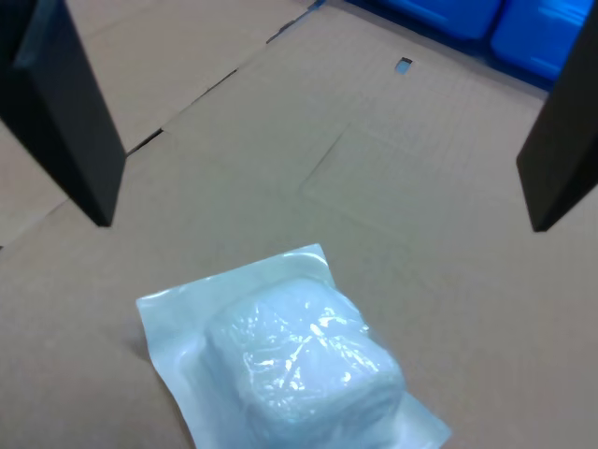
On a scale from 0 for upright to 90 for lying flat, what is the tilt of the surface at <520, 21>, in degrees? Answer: 7 degrees
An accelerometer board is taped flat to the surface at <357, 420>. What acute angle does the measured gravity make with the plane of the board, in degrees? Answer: 14 degrees
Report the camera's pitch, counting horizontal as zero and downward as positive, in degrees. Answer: 40 degrees
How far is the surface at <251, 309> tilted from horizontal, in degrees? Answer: 16 degrees
